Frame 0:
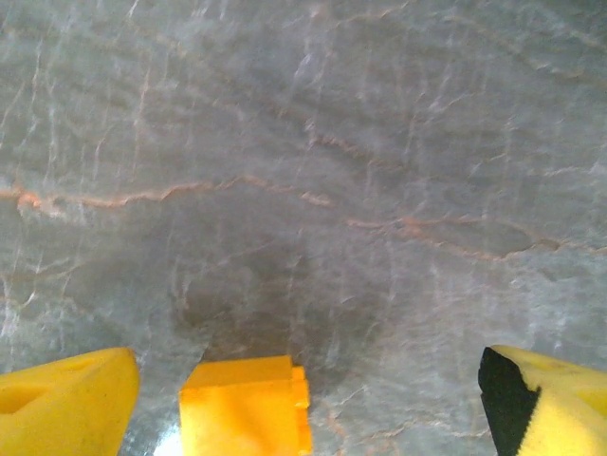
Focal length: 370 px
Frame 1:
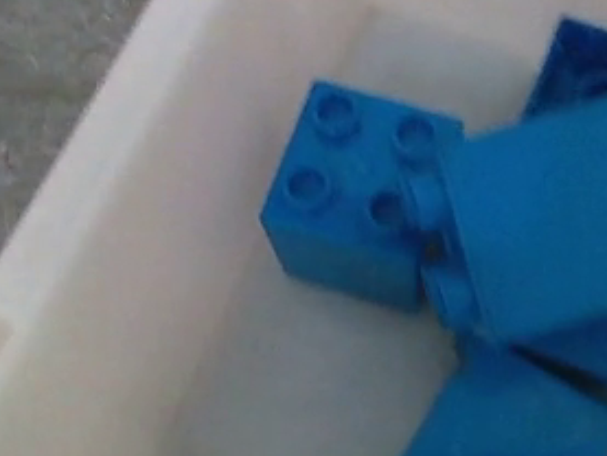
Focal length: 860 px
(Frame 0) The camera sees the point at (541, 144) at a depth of 171 mm.
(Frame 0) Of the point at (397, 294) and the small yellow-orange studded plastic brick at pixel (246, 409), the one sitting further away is the point at (397, 294).
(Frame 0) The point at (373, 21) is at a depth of 170 mm.
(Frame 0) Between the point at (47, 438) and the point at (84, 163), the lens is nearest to the point at (47, 438).
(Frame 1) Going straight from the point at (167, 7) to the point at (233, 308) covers 79 mm.
